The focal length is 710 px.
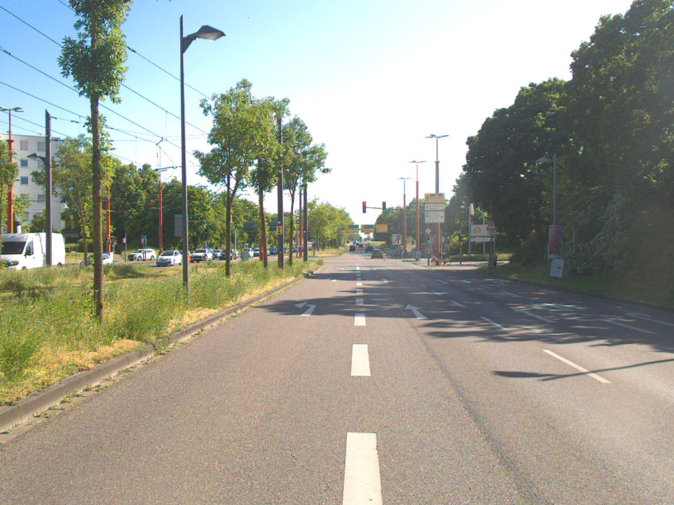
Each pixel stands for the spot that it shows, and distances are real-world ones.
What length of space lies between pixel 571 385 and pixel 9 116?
57686 millimetres

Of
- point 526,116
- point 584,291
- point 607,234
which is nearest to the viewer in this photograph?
point 584,291

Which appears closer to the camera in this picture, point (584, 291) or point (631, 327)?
point (631, 327)

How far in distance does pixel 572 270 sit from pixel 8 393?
35.8 m

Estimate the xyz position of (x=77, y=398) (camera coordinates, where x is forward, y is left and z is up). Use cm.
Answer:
(726, 266, -143)

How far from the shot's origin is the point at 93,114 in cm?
1115

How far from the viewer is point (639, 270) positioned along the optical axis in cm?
3205

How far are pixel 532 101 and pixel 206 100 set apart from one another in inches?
1437

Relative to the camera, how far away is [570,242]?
137ft

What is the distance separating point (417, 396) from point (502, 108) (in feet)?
158

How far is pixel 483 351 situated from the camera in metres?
11.3

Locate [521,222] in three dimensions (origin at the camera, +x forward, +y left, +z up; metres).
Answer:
(53.69, -13.75, 2.16)

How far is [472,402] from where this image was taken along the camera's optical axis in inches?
297

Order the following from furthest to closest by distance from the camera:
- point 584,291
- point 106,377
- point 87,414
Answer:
point 584,291
point 106,377
point 87,414

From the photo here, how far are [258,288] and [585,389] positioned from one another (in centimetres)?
1589

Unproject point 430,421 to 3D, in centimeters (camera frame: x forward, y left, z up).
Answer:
(661, -86, -149)

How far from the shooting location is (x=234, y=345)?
11380 millimetres

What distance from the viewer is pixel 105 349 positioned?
9267mm

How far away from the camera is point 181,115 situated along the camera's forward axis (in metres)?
15.9

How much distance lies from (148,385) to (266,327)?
6.09m

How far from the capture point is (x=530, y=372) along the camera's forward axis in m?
9.48

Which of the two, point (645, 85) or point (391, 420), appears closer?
point (391, 420)

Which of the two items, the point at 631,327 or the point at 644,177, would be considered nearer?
the point at 631,327
